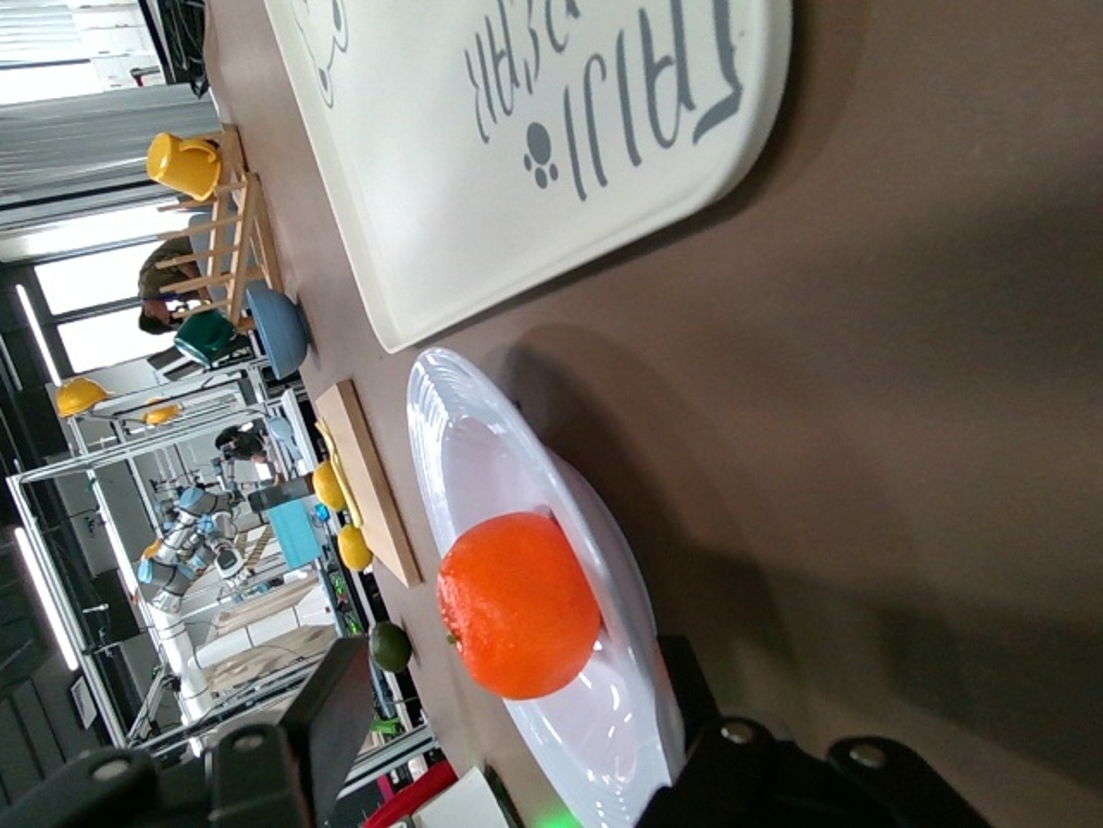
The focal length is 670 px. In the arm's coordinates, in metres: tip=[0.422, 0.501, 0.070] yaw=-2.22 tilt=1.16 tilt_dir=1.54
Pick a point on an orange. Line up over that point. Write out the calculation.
Orange: at (514, 595)
Spot straight below the gripper: (726, 554)
Gap right in the picture ≈ -0.051 m
Gap up in the picture ≈ -0.050 m
Picture right, in the arm's axes = (cos(yaw), sin(yaw)) = (cos(-2.22), sin(-2.22)) = (-0.605, -0.797)
Picture up, in the arm's axes = (-sin(yaw), cos(yaw)) = (0.797, -0.605)
Move = gap right × picture right + gap up × picture up = -0.051 × (-0.605, -0.797) + (-0.050) × (0.797, -0.605) = (-0.009, 0.071) m
Goal = tip + move = (0.422, 0.501) + (-0.009, 0.071) = (0.413, 0.572) m
Distance to move = √((-0.009)² + 0.071²) = 0.072 m
Already lined up (within 0.02 m)? 0.072 ≥ 0.02, so no
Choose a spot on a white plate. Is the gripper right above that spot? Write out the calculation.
White plate: at (607, 737)
Spot straight below the gripper: (726, 554)
Gap right in the picture ≈ -0.019 m
Gap up in the picture ≈ -0.122 m
Picture right, in the arm's axes = (cos(yaw), sin(yaw)) = (cos(-2.22), sin(-2.22)) = (-0.605, -0.797)
Picture up, in the arm's axes = (-sin(yaw), cos(yaw)) = (0.797, -0.605)
Move = gap right × picture right + gap up × picture up = -0.019 × (-0.605, -0.797) + (-0.122) × (0.797, -0.605) = (-0.086, 0.089) m
Goal = tip + move = (0.422, 0.501) + (-0.086, 0.089) = (0.336, 0.590) m
Distance to move = √((-0.086)² + 0.089²) = 0.124 m
Lined up (within 0.02 m)? 0.124 ≥ 0.02, so no
